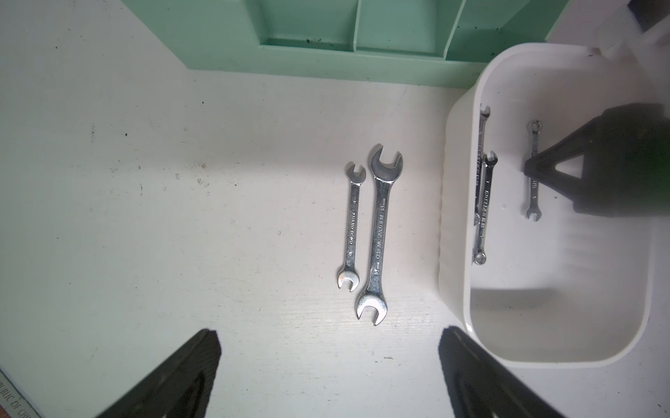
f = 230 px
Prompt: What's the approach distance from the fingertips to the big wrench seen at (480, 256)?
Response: 14.0cm

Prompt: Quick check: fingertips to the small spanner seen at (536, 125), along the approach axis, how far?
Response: 20.1cm

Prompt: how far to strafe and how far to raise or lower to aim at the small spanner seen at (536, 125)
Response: 22.1cm to the right, 4.7cm up

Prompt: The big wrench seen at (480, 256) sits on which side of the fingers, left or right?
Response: right

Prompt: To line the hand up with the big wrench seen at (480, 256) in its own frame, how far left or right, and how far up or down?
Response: 15.9cm to the right, 7.1cm down

